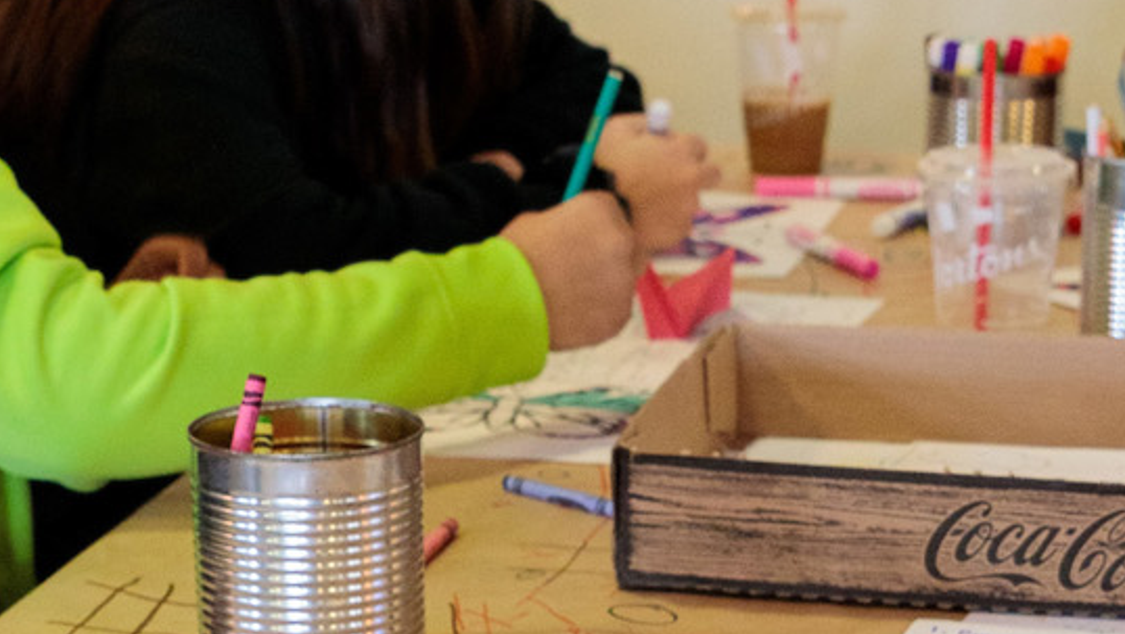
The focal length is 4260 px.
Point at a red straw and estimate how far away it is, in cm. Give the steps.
Location: (985, 189)
Opposite edges: (979, 327), (988, 36)
Span in the image = sqrt((988 - 979)**2 + (327 - 36)**2) = 291 px
Real span ~ 17.5 cm
Depth = focal length * real span / span in the image = 4260 * 17.5 / 291 = 256.2 cm
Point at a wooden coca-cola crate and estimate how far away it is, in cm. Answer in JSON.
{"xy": [1088, 524], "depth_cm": 192.9}
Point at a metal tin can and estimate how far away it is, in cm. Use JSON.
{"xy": [310, 559], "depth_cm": 179.4}
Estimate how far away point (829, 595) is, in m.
1.972
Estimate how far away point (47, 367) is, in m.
1.996
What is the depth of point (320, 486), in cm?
176.9
